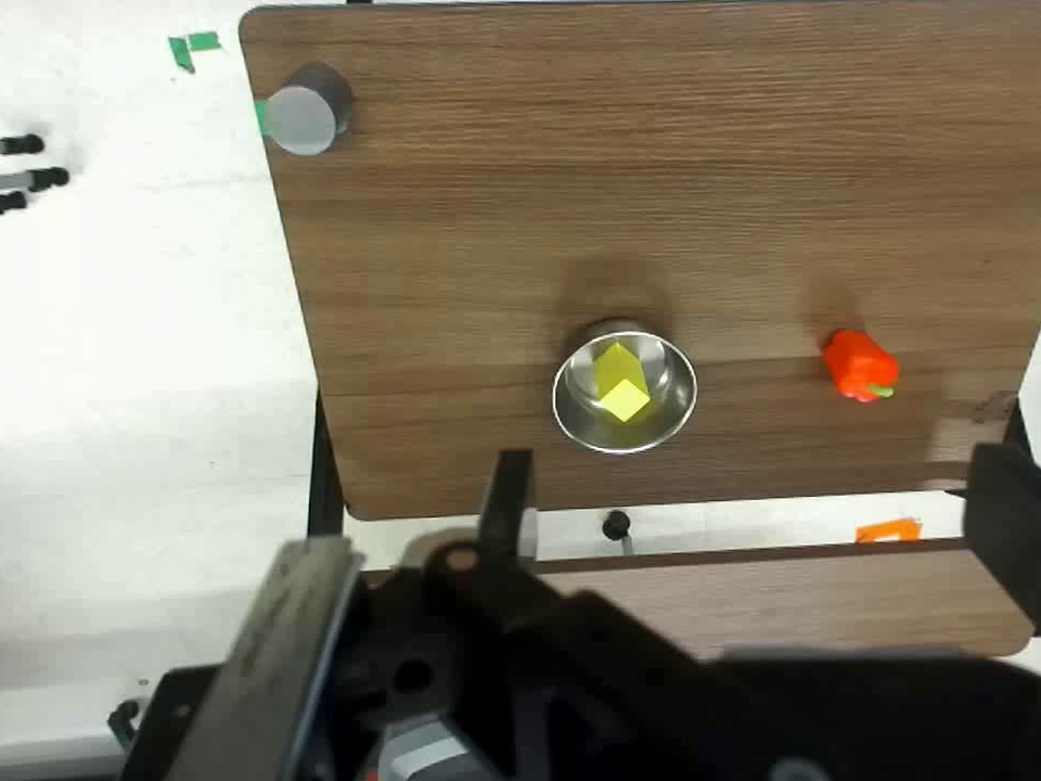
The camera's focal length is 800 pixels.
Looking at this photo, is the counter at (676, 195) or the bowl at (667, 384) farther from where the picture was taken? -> The more distant is the bowl.
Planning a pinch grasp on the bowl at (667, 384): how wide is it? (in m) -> Just about 0.126 m.
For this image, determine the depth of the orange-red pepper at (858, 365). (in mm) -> 647 mm, roughly.
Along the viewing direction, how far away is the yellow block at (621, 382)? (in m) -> Depth: 0.652 m.
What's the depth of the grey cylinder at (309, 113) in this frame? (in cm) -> 51.0 cm or so.
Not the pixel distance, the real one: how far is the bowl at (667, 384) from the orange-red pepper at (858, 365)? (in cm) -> My estimate is 16.3 cm.
